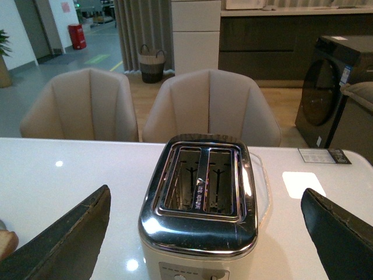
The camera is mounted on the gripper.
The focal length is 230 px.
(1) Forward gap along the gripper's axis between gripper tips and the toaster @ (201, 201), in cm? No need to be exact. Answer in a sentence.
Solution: Only counting the approach direction, the toaster @ (201, 201) is forward of the fingertip plane by 15 cm.
